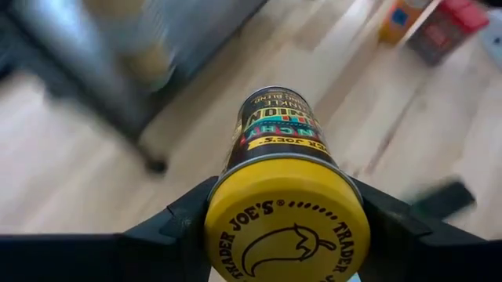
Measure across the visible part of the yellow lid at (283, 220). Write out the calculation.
Real size ≈ 4.4 cm
Edge pixels: (205, 220), (366, 220)
Size in the image = 366 - 205 = 161 px
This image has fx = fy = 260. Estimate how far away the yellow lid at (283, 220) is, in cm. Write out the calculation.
Distance from the camera = focal length × real size / size in the image = 260 × 4.4 / 161 = 7.1 cm
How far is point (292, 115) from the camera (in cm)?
10.4
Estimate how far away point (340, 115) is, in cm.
37.5
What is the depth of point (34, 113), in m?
0.35
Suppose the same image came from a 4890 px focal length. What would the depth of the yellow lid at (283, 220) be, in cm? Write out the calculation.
Distance from the camera = focal length × real size / size in the image = 4890 × 4.4 / 161 = 133.6 cm
